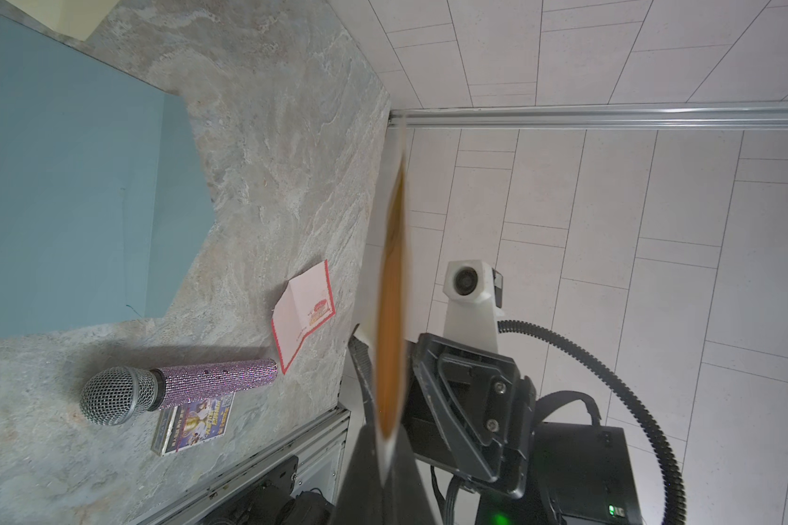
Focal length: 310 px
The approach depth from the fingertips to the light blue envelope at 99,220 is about 20.6 centimeters.
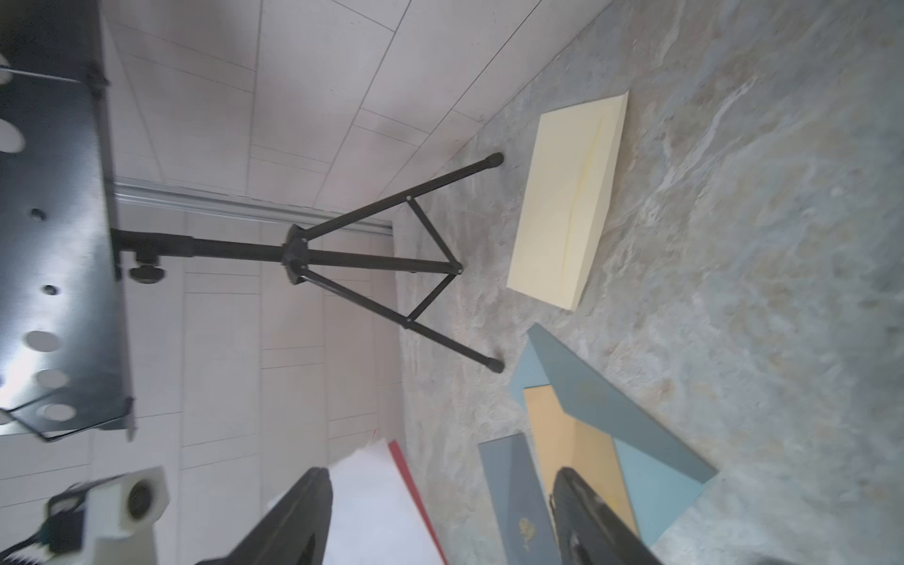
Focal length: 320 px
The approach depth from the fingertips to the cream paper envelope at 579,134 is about 35.9 centimeters.
